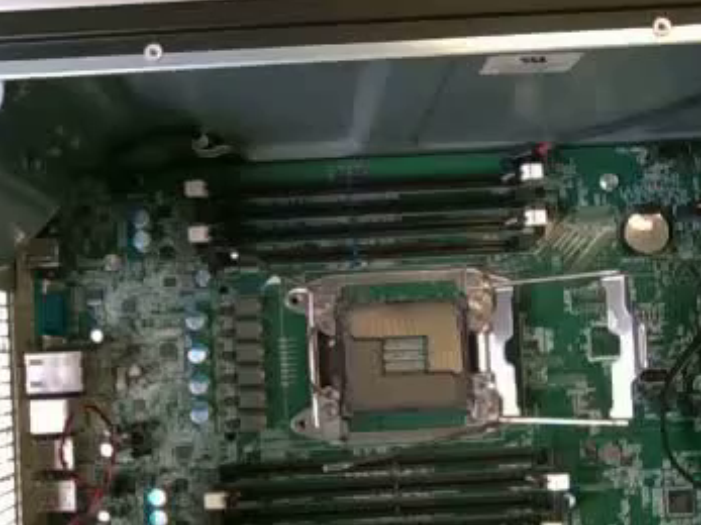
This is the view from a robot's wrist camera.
(1) distance camera the CPU socket located at (396, 356)
Report lengths in cm. Just the number.
Solution: 35.6
(2) How far apart are the motherboard located at (588, 324) and the spot at pixel (609, 473) in real space, point to point? Report lengths in cm. Just the number.
Solution: 6.7
(3) Nearer to camera: the spot at pixel (558, 376), or the spot at pixel (431, 116)?
Solution: spot at pixel (431, 116)
(4) Say whether the spot at pixel (419, 322) is located less than 70 cm from the camera that shot this.
Solution: Yep.
(5) Estimate how far from the lens the motherboard located at (588, 324) is. Report lengths in cm. Just the number.
Solution: 36.3
(6) Which of these is closer to the viewer: the spot at pixel (350, 21) or the spot at pixel (609, 473)?
Solution: spot at pixel (350, 21)
(7) i need the depth for the spot at pixel (360, 499)
Report lengths in cm. Just the number.
Solution: 34.8
(8) Distance of the spot at pixel (227, 332) from the lens? Report lengths in cm. Just the number.
Solution: 35.5
